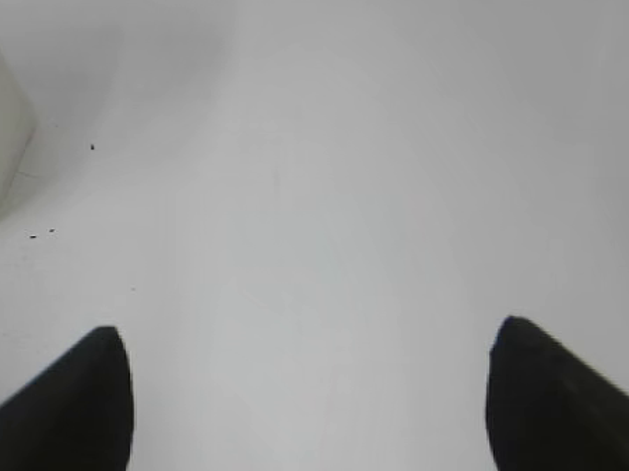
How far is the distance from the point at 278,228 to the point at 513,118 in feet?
0.59

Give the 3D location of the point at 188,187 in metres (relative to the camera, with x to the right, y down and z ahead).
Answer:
(-0.083, -0.031, 0.451)

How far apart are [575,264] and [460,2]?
258mm

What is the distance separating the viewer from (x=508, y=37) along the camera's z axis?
521 millimetres

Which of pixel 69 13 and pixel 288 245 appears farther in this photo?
pixel 69 13

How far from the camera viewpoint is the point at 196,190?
449mm

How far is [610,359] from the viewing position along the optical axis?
36.0 centimetres

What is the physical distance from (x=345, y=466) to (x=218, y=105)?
10.78 inches

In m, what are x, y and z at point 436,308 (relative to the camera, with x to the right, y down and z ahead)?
(0.069, 0.041, 0.385)

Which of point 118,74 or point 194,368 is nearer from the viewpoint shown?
point 194,368

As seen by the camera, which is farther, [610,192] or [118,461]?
[610,192]

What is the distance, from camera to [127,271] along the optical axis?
41.4cm

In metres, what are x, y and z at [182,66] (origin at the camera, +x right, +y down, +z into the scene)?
(-0.100, -0.129, 0.523)

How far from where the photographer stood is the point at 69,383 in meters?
0.10

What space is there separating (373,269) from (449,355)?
6.9cm

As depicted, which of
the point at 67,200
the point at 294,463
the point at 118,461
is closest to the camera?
the point at 118,461

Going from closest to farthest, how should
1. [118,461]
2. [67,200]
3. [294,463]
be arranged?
[118,461], [294,463], [67,200]

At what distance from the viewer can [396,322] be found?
1.252 ft

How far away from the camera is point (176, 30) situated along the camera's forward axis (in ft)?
1.80

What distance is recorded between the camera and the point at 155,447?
0.35 metres

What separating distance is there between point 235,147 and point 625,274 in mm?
257

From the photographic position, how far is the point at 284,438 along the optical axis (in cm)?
34.7

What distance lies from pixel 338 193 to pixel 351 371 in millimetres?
124
